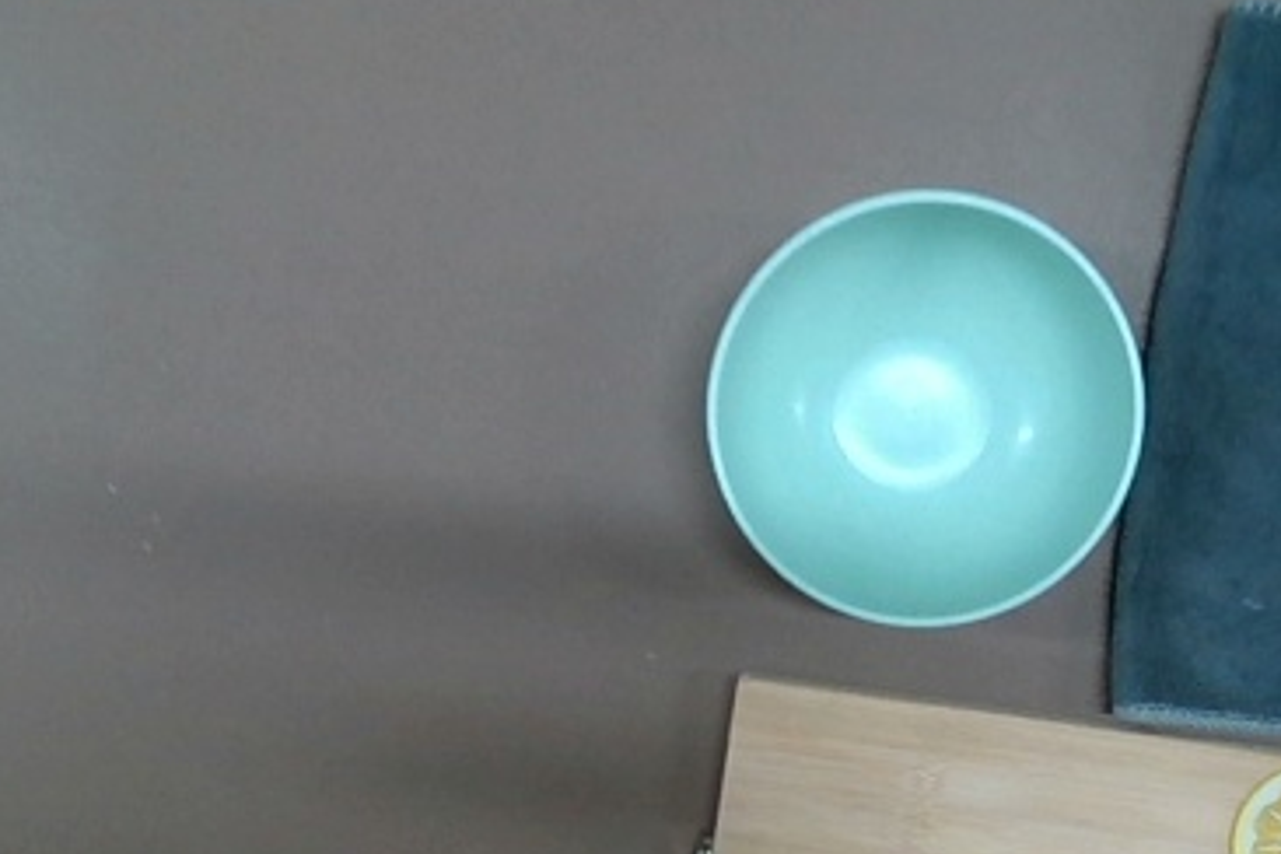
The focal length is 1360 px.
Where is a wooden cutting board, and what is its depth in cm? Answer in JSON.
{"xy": [992, 827], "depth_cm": 47.2}
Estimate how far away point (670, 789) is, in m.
0.49
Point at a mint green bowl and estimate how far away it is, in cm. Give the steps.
Pixel: (922, 376)
Edge pixels: (708, 407), (1142, 407)
Apparent span = 1142 - 708 = 434 px
Real span ~ 13.4 cm
Distance = focal length * real span / apparent span = 1360 * 13.4 / 434 = 42.0 cm
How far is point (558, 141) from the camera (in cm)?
46.9
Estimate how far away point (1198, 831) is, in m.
0.47
